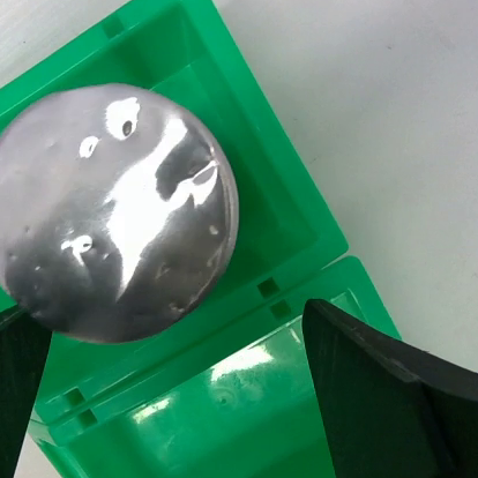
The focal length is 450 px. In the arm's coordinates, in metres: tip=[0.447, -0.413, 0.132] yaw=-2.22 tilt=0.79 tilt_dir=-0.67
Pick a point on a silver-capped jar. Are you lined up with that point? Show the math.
Silver-capped jar: pixel (110, 211)
Where the gripper would land if lowered vertically: (180, 269)
Offset right in the picture ≈ -0.013 m
Offset up in the picture ≈ 0.032 m
Picture right, in the arm's axes = (cos(yaw), sin(yaw)) = (cos(-2.22), sin(-2.22)) = (-0.605, -0.797)
Picture up, in the arm's axes = (-sin(yaw), cos(yaw)) = (0.797, -0.605)
Move = offset right × picture right + offset up × picture up = -0.013 × (-0.605, -0.797) + 0.032 × (0.797, -0.605) = (0.033, -0.009) m
Goal = tip + move = (0.447, -0.413) + (0.033, -0.009) = (0.480, -0.422) m
Length of the move = √(0.033² + (-0.009)²) = 0.034 m
Lined up (within 0.02 m)? 0.034 ≥ 0.02, so no
